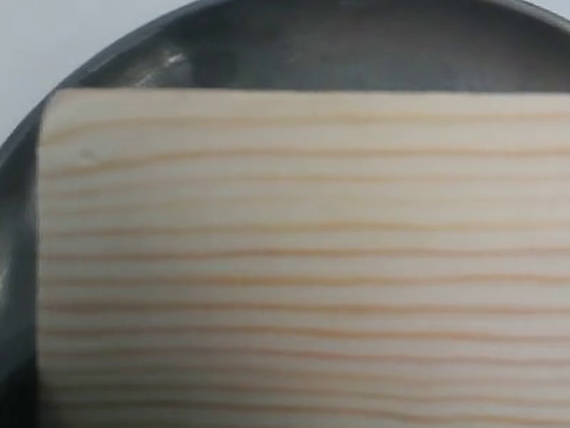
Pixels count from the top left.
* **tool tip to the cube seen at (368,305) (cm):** 5
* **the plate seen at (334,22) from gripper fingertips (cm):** 12
